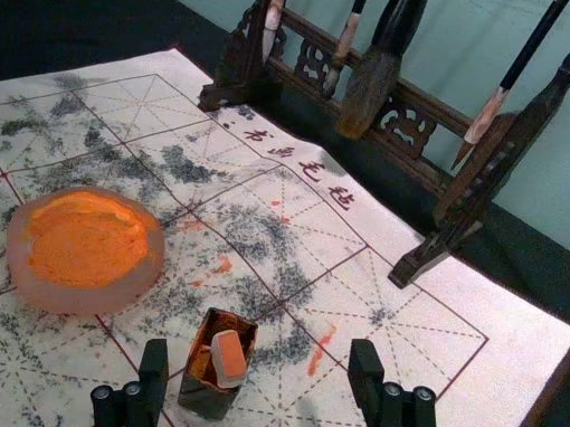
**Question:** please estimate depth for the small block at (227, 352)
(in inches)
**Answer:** Roughly 7.1 inches.

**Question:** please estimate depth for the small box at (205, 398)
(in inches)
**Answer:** Roughly 8.1 inches.

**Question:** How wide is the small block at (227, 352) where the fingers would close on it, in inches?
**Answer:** About 0.6 inches.

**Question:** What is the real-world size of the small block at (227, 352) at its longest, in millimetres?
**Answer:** My estimate is 23 millimetres.

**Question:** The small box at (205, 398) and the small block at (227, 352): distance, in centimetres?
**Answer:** The distance is about 4.1 centimetres.

